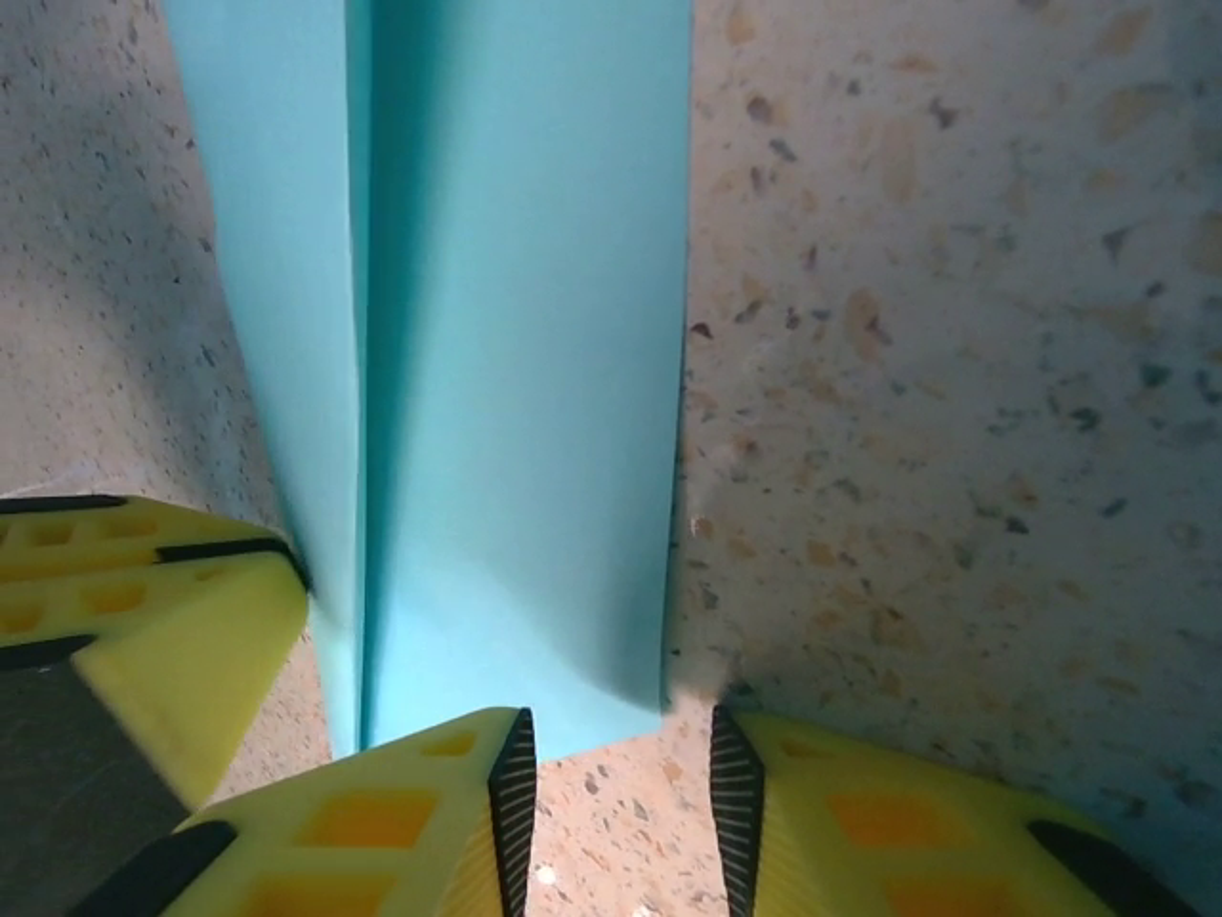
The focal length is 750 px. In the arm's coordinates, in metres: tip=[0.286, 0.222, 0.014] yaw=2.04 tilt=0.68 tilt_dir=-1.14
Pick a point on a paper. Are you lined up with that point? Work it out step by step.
Paper: at (497, 344)
Going straight down, the gripper lands at: (663, 707)
Offset right in the picture ≈ -0.025 m
Offset up in the picture ≈ 0.045 m
Picture right, in the arm's axes = (cos(yaw), sin(yaw)) = (cos(2.04), sin(2.04)) = (-0.452, 0.892)
Picture up, in the arm's axes = (-sin(yaw), cos(yaw)) = (-0.892, -0.452)
Move = offset right × picture right + offset up × picture up = -0.025 × (-0.452, 0.892) + 0.045 × (-0.892, -0.452) = (-0.029, -0.043) m
New position = tip + move = (0.286, 0.222) + (-0.029, -0.043) = (0.257, 0.179) m
Distance to move = √((-0.029)² + (-0.043)²) = 0.052 m
Lined up (within 0.02 m)? 0.052 ≥ 0.02, so no
